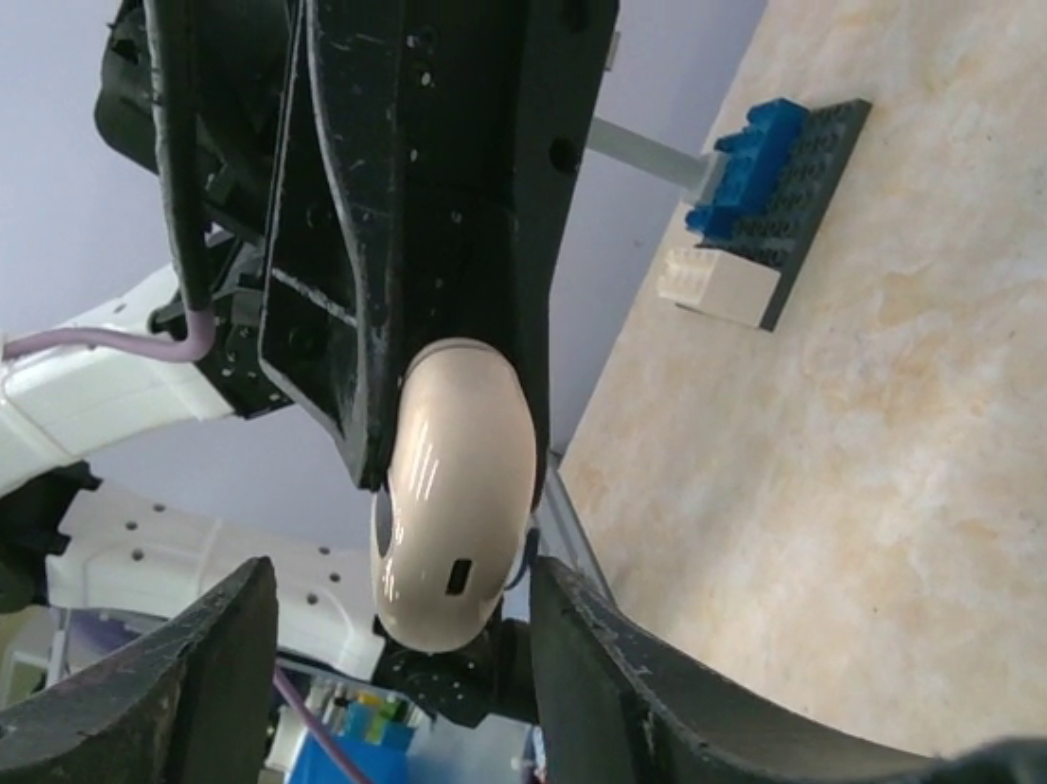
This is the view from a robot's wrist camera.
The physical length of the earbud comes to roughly 54 mm.
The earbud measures 24 mm across.
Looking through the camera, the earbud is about 129 mm away.
